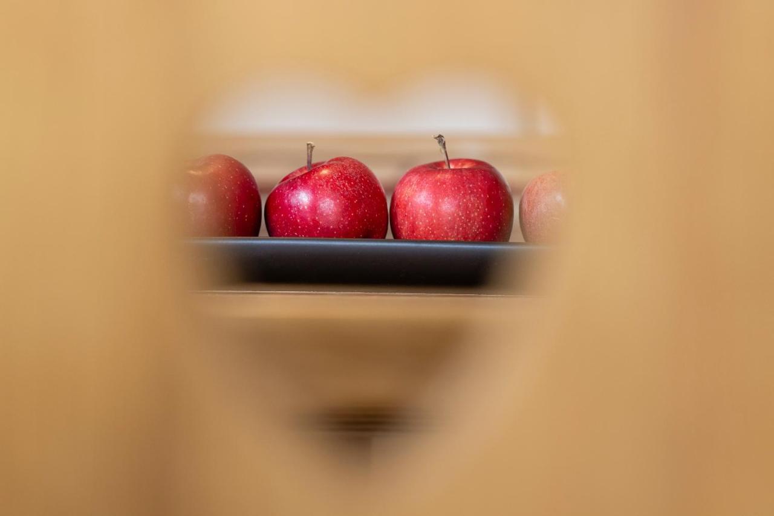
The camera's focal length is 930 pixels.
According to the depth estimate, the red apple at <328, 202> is fifty-eight centimetres from the camera.
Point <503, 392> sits twenty-seven centimetres from the camera.
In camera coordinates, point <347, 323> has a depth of twenty-eight centimetres.
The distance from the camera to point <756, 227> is twenty-six centimetres.
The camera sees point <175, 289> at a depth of twenty-seven centimetres.
